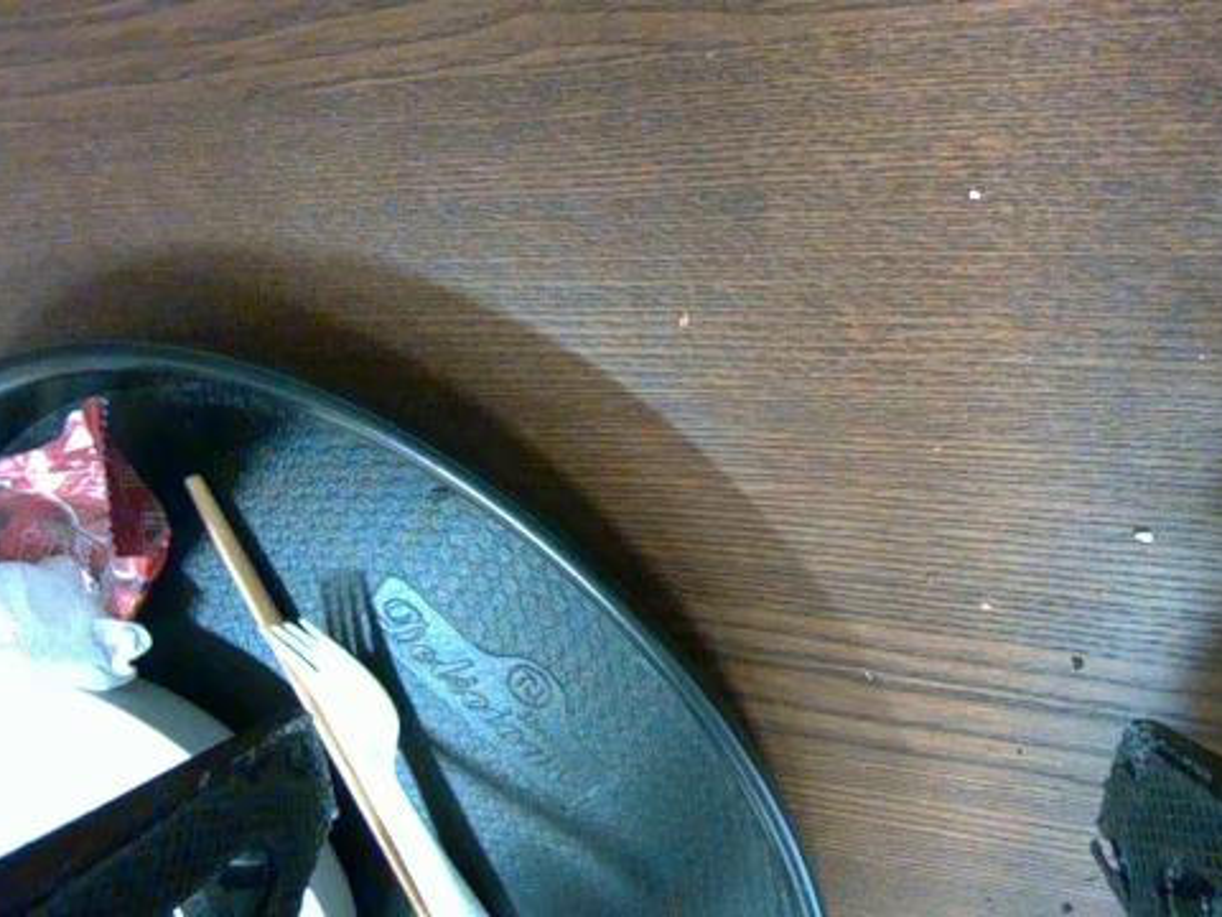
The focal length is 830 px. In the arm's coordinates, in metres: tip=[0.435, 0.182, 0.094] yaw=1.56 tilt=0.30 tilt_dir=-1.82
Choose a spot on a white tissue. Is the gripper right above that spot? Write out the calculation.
White tissue: pixel (6, 615)
Going straight down, the gripper lands at: (848, 459)
Error right in the picture ≈ -0.237 m
Error up in the picture ≈ -0.063 m
Picture right, in the arm's axes = (cos(yaw), sin(yaw)) = (cos(1.56), sin(1.56)) = (0.011, 1.000)
Picture up, in the arm's axes = (-sin(yaw), cos(yaw)) = (-1.000, 0.011)
Move = error right × picture right + error up × picture up = -0.237 × (0.011, 1.000) + (-0.063) × (-1.000, 0.011) = (0.060, -0.238) m
Target = tip + move = (0.435, 0.182) + (0.060, -0.238) = (0.495, -0.056) m
Length of the move = √(0.060² + (-0.238)²) = 0.245 m
Lined up (within 0.02 m)? 0.245 ≥ 0.02, so no
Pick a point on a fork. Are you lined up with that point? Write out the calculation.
Fork: pixel (352, 699)
Going straight down, the gripper lands at: (848, 459)
Error right in the picture ≈ -0.144 m
Error up in the picture ≈ -0.092 m
Picture right, in the arm's axes = (cos(yaw), sin(yaw)) = (cos(1.56), sin(1.56)) = (0.011, 1.000)
Picture up, in the arm's axes = (-sin(yaw), cos(yaw)) = (-1.000, 0.011)
Move = error right × picture right + error up × picture up = -0.144 × (0.011, 1.000) + (-0.092) × (-1.000, 0.011) = (0.090, -0.145) m
Target = tip + move = (0.435, 0.182) + (0.090, -0.145) = (0.525, 0.037) m
Length of the move = √(0.090² + (-0.145)²) = 0.171 m
Lined up (within 0.02 m)? 0.171 ≥ 0.02, so no
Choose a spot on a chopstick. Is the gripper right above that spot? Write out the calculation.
Chopstick: pixel (217, 523)
Going straight down, the gripper lands at: (848, 459)
Error right in the picture ≈ -0.184 m
Error up in the picture ≈ -0.039 m
Picture right, in the arm's axes = (cos(yaw), sin(yaw)) = (cos(1.56), sin(1.56)) = (0.011, 1.000)
Picture up, in the arm's axes = (-sin(yaw), cos(yaw)) = (-1.000, 0.011)
Move = error right × picture right + error up × picture up = -0.184 × (0.011, 1.000) + (-0.039) × (-1.000, 0.011) = (0.037, -0.184) m
Target = tip + move = (0.435, 0.182) + (0.037, -0.184) = (0.472, -0.002) m
Length of the move = √(0.037² + (-0.184)²) = 0.188 m
Lined up (within 0.02 m)? 0.188 ≥ 0.02, so no
